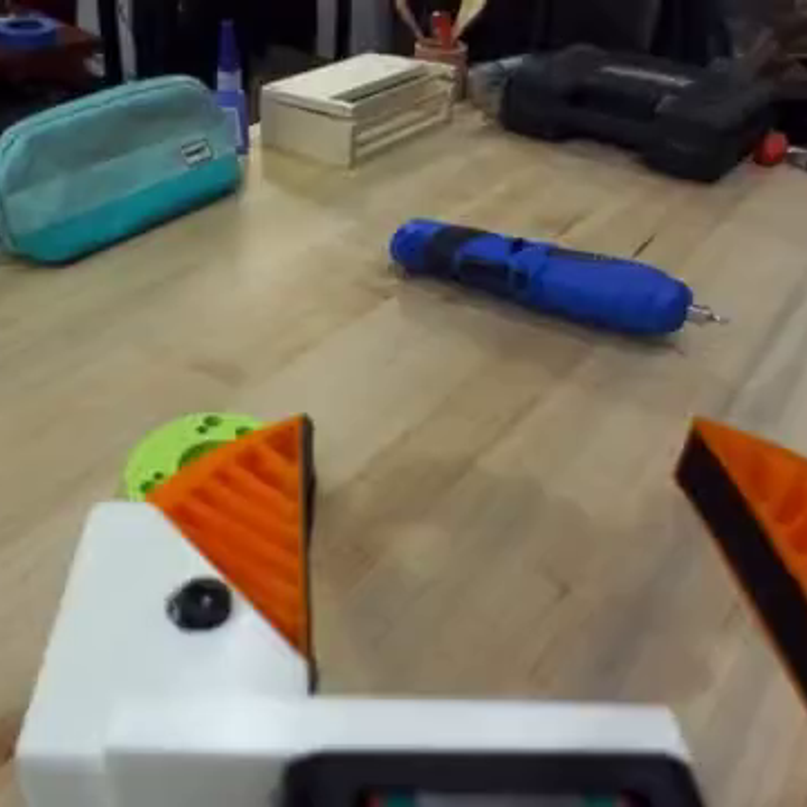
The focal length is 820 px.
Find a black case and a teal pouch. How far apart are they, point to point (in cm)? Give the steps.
Black case: pixel (644, 101), depth ≈ 77.7 cm
Teal pouch: pixel (95, 155), depth ≈ 61.5 cm
Offset across the image ≈ 49.2 cm
Depth offset = 77.7 - 61.5 = 16.2 cm
Straight-line distance = √(offset across the image² + depth offset²) = √(49.2² + 16.2²) = 51.8 cm
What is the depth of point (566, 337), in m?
0.55
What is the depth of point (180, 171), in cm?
67.4
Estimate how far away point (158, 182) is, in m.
0.66
